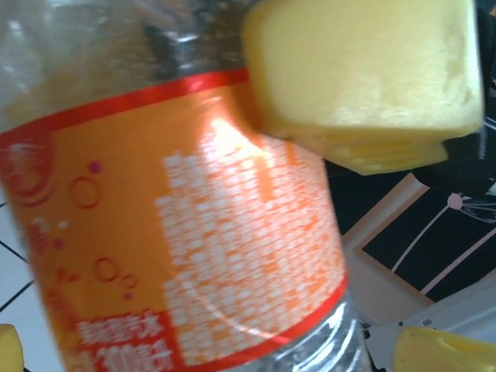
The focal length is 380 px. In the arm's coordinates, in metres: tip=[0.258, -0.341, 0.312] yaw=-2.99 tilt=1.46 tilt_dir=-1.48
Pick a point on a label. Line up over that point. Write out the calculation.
Label: pixel (213, 166)
Going straight down, the gripper lands at: (207, 344)
Error right in the picture ≈ -0.027 m
Error up in the picture ≈ -0.011 m (measured parallel to the ground, though from here the point appears above the landing spot)
Picture right, in the arm's axes = (cos(yaw), sin(yaw)) = (cos(-2.99), sin(-2.99)) = (-0.989, -0.151)
Picture up, in the arm's axes = (-sin(yaw), cos(yaw)) = (0.151, -0.989)
Move = error right × picture right + error up × picture up = -0.027 × (-0.989, -0.151) + (-0.011) × (0.151, -0.989) = (0.025, 0.015) m
New position = tip + move = (0.258, -0.341) + (0.025, 0.015) = (0.283, -0.326) m
Distance to move = √(0.025² + 0.015²) = 0.029 m
Lined up before moving (within 0.02 m)? 0.029 ≥ 0.02, so no
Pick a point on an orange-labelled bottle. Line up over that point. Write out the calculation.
Orange-labelled bottle: pixel (184, 252)
Going straight down, the gripper lands at: (207, 344)
Error right in the picture ≈ -0.026 m
Error up in the picture ≈ -0.017 m (measured parallel to the ground, though from here the point appears above the landing spot)
Picture right, in the arm's axes = (cos(yaw), sin(yaw)) = (cos(-2.99), sin(-2.99)) = (-0.989, -0.151)
Picture up, in the arm's axes = (-sin(yaw), cos(yaw)) = (0.151, -0.989)
Move = error right × picture right + error up × picture up = -0.026 × (-0.989, -0.151) + (-0.017) × (0.151, -0.989) = (0.023, 0.021) m
New position = tip + move = (0.258, -0.341) + (0.023, 0.021) = (0.281, -0.320) m
Distance to move = √(0.023² + 0.021²) = 0.031 m
Lined up before moving (within 0.02 m)? 0.031 ≥ 0.02, so no
